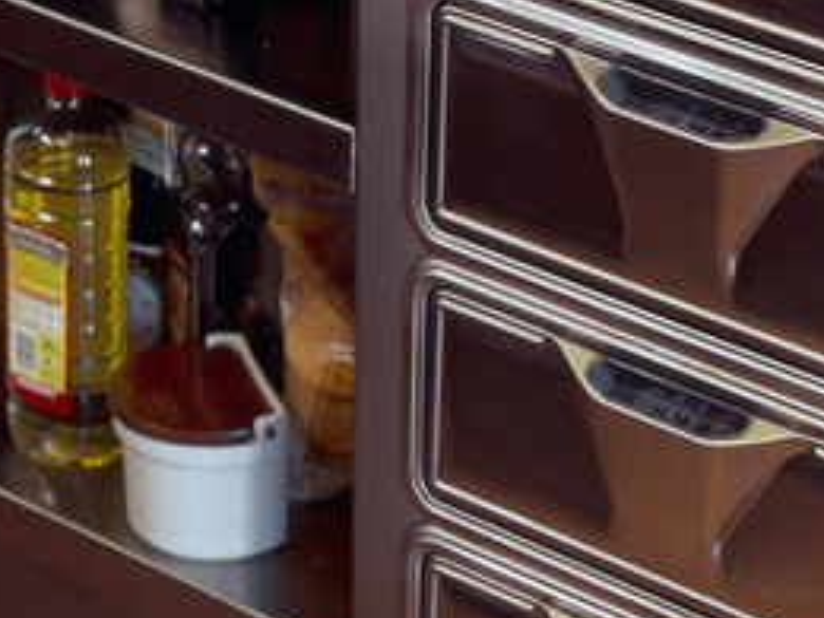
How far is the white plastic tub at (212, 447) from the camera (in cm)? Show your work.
Opposite edges: (211, 334), (209, 563)
True span ~ 15.9 cm
Span in pixels = sqrt((211 - 209)**2 + (563 - 334)**2) = 229 px
Focal length ~ 2830 px
Distance from the camera = focal length * true span / span in pixels = 2830 * 15.9 / 229 = 196.5 cm
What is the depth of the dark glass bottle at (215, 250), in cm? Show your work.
Opposite edges: (195, 134), (199, 342)
True span ~ 15.1 cm
Span in pixels = sqrt((199 - 195)**2 + (342 - 134)**2) = 208 px
Distance from the camera = focal length * true span / span in pixels = 2830 * 15.1 / 208 = 205.4 cm
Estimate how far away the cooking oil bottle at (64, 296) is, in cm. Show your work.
Opposite edges: (64, 77), (64, 470)
True span ~ 27.8 cm
Span in pixels = 470 - 77 = 393 px
Distance from the camera = focal length * true span / span in pixels = 2830 * 27.8 / 393 = 200.2 cm
